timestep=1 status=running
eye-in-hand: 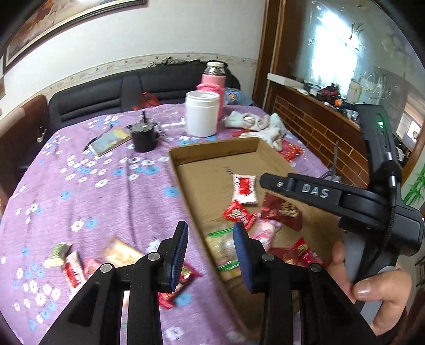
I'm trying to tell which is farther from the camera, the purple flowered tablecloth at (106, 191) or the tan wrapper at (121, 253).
purple flowered tablecloth

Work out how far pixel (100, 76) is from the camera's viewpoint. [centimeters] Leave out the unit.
103.4

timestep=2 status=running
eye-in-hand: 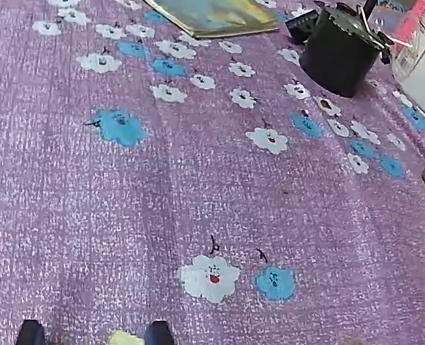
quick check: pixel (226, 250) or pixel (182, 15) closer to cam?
pixel (226, 250)

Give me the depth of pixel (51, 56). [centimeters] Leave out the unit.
22.3

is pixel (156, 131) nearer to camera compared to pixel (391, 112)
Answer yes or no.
yes

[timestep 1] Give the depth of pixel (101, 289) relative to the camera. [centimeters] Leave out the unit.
4.8

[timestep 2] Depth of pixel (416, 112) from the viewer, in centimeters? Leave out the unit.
36.7

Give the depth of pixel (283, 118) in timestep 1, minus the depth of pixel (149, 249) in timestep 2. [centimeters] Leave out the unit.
94.1

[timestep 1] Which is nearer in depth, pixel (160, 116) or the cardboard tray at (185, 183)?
cardboard tray at (185, 183)

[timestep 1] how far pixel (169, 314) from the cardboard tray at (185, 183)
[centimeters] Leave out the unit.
20.8

